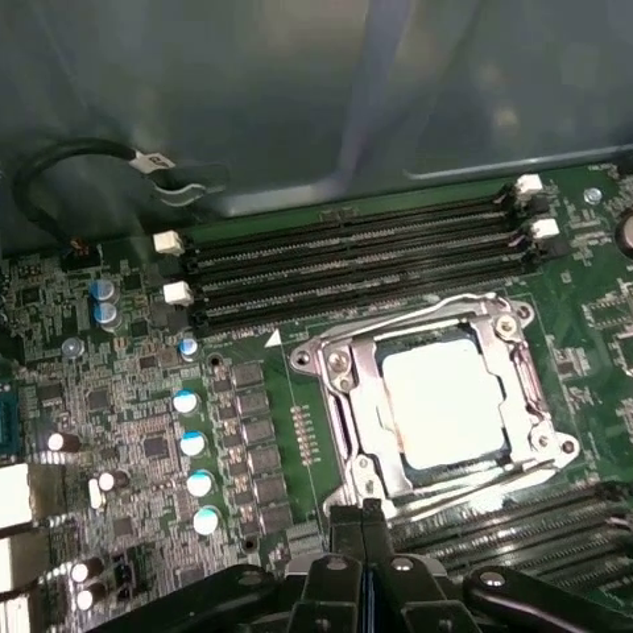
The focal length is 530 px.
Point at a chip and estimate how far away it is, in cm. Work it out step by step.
Location: (253, 402)
Edge pixels: (236, 407), (267, 400)
Size in pixels = √((267 - 236)² + (407 - 400)²) = 32 px
Physical size ≈ 1.1 cm
Distance from the camera = focal length · physical size / size in pixels = 530 · 1.1 / 32 = 18.2 cm
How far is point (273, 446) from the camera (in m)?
0.185
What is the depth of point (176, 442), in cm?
18.7
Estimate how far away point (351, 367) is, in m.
0.198
